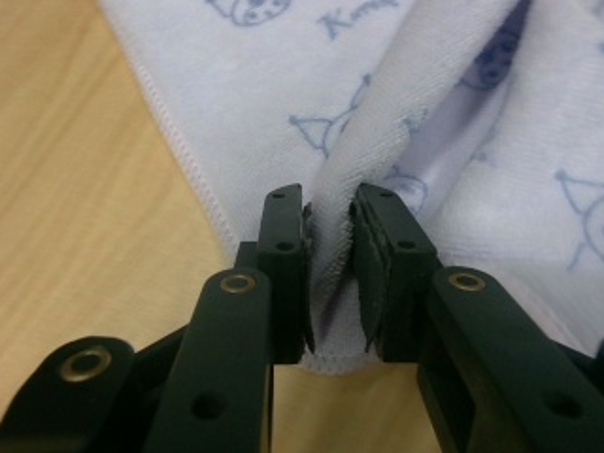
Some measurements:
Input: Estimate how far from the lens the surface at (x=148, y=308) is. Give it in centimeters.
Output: About 11.9 cm
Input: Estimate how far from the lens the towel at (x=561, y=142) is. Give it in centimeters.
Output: About 10.2 cm
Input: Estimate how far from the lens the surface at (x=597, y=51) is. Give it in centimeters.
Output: About 10.4 cm
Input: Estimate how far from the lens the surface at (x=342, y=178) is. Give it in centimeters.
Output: About 10.8 cm
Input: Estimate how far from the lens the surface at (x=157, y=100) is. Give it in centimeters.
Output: About 13.5 cm
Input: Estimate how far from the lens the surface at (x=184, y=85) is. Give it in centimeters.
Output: About 13.2 cm
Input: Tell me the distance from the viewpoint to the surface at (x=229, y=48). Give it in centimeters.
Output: About 13.6 cm
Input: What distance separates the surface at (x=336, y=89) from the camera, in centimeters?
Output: About 12.4 cm
